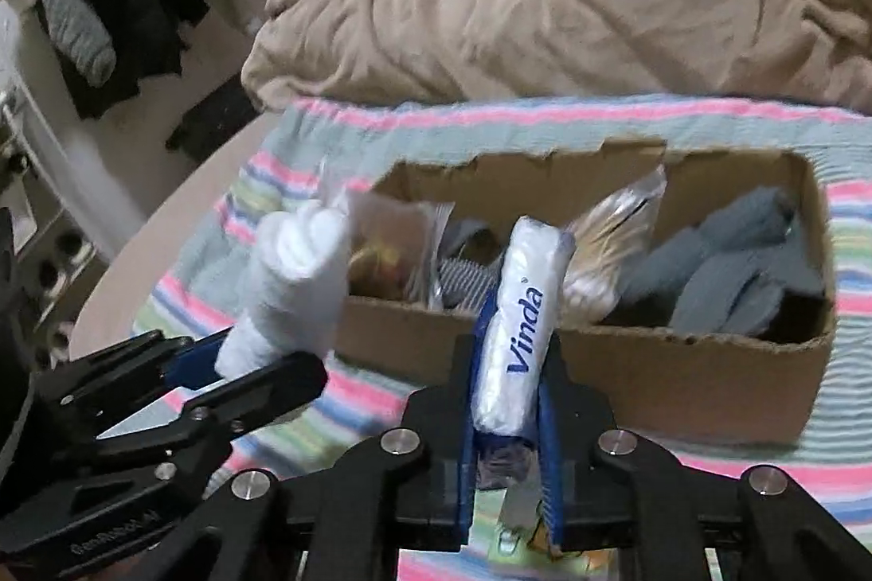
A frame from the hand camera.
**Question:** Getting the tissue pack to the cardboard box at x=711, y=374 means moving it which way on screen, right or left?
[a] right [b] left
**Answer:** a

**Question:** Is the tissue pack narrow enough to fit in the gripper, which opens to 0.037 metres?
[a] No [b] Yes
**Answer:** b

